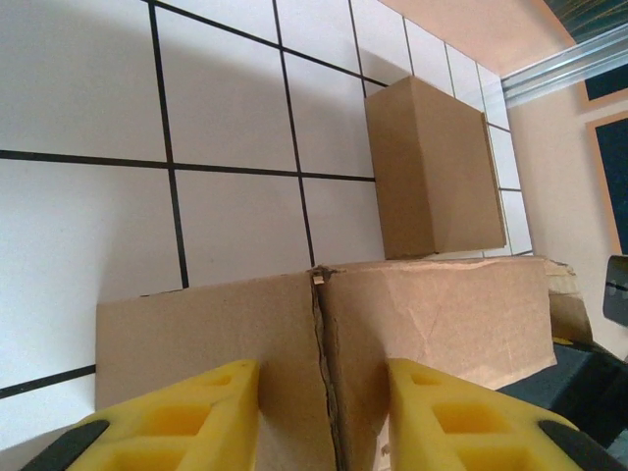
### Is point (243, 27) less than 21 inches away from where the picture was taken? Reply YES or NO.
YES

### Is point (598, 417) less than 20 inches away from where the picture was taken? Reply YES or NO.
YES

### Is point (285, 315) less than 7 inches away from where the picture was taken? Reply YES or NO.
YES

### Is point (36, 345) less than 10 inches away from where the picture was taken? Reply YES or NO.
YES

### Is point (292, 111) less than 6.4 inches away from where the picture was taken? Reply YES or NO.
NO

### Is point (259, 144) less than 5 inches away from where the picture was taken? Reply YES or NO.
NO

